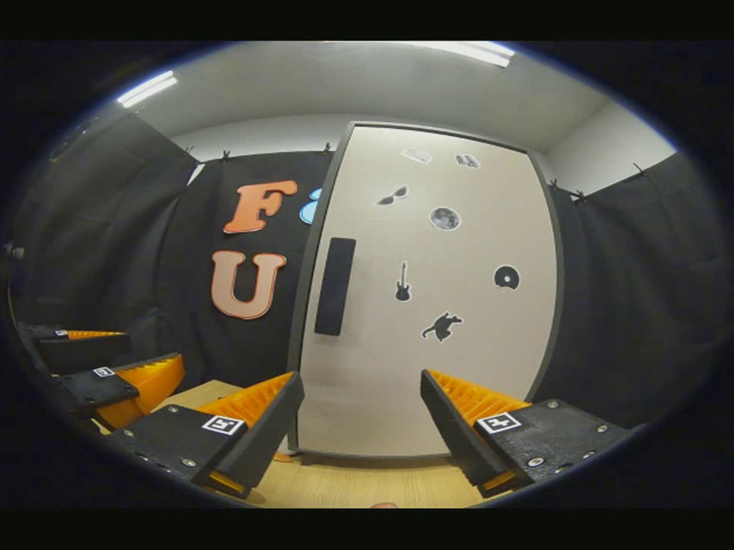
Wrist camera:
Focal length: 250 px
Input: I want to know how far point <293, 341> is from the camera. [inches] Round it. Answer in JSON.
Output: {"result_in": 12}
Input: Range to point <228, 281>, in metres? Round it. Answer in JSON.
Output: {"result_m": 0.90}
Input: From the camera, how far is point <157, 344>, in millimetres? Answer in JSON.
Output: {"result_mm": 824}
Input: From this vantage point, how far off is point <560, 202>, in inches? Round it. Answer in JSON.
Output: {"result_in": 37}
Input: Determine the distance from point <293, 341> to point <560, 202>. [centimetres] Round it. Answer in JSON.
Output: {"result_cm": 140}
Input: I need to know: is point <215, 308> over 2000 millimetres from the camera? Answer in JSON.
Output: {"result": false}
